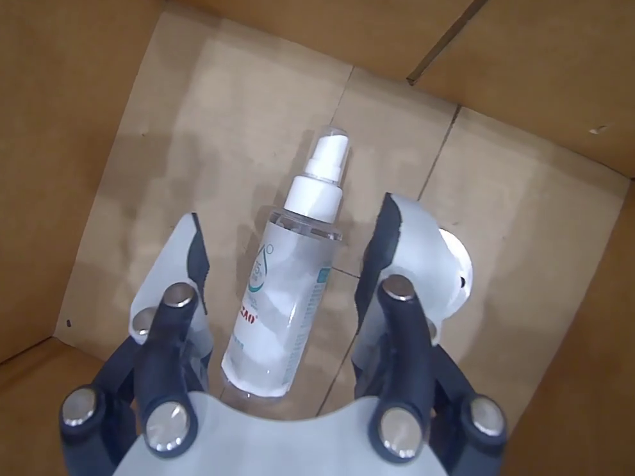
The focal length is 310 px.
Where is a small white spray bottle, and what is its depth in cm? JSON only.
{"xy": [300, 240], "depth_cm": 14.1}
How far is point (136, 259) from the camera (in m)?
0.184
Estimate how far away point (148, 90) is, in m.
0.176
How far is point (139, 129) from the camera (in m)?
0.178
